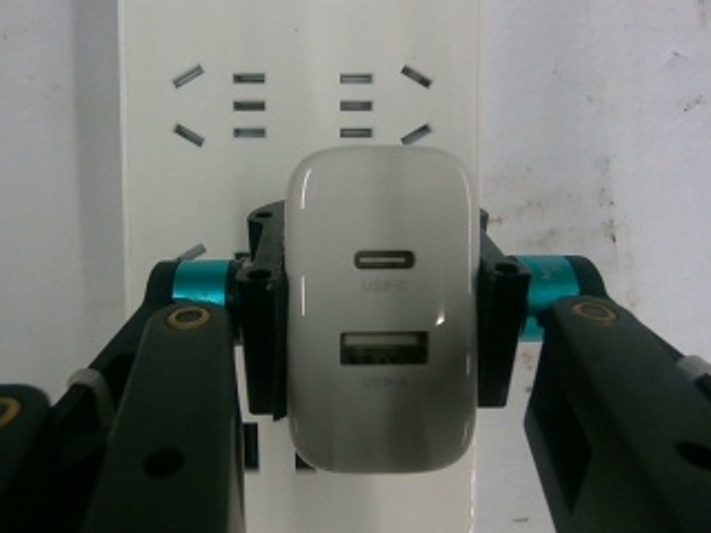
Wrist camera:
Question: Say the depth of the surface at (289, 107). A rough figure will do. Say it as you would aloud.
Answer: eleven centimetres

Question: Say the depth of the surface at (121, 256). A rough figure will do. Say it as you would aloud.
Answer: fourteen centimetres

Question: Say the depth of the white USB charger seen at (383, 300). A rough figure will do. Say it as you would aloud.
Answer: six centimetres

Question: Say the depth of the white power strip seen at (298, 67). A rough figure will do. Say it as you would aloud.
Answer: eleven centimetres

